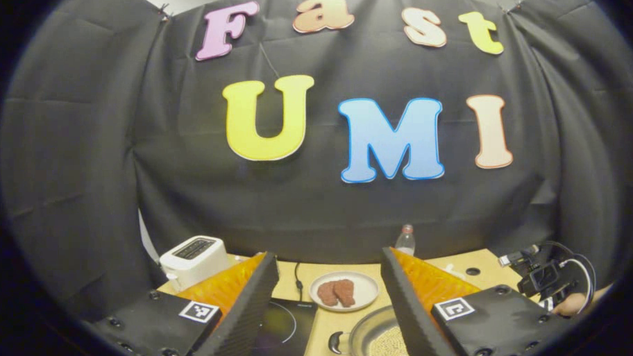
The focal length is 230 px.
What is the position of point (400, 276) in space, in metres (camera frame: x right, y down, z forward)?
(0.047, 0.066, 0.111)

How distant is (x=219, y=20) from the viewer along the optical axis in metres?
0.743

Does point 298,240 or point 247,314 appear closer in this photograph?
point 247,314

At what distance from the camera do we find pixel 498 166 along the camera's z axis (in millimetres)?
652

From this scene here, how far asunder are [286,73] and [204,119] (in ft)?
1.272

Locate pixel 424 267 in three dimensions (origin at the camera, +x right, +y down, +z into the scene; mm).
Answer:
(66, 66, 117)

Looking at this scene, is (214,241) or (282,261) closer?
(214,241)

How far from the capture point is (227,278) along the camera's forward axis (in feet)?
0.368

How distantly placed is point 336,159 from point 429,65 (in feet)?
1.769

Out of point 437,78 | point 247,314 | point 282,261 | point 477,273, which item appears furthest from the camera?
point 282,261

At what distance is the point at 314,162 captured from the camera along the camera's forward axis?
2.489 feet

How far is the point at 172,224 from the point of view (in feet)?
2.889

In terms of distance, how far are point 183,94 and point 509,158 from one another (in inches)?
55.60

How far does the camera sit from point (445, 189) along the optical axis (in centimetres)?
70.0

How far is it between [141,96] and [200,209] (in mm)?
715

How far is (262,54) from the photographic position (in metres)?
0.733

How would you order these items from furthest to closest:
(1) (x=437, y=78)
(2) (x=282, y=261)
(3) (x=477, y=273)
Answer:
(2) (x=282, y=261)
(1) (x=437, y=78)
(3) (x=477, y=273)

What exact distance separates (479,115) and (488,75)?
0.227 m

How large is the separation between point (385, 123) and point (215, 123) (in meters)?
0.639

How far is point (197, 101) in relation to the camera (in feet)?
2.569

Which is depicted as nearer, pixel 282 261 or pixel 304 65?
pixel 304 65

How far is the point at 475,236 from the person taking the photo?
0.715 metres

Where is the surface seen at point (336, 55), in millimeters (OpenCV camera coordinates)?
(73, -507, 693)
